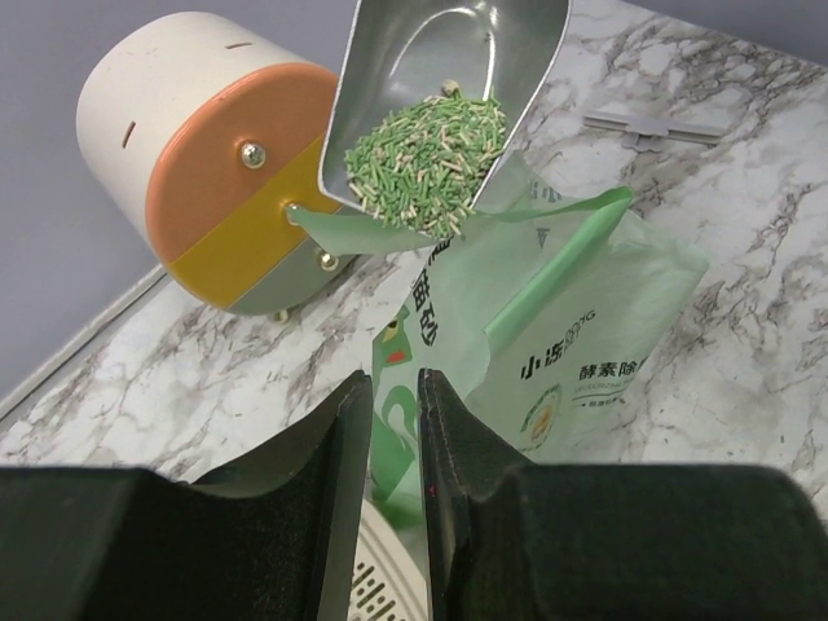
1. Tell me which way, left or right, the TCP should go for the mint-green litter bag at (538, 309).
In the photo, the mint-green litter bag is found to the right of the gripper.
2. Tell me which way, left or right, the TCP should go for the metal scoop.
In the photo, the metal scoop is found to the right of the gripper.
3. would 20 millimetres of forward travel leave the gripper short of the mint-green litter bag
Yes
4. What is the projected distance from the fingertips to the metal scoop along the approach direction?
The approach-axis offset between the TCP and the metal scoop is 155 millimetres.
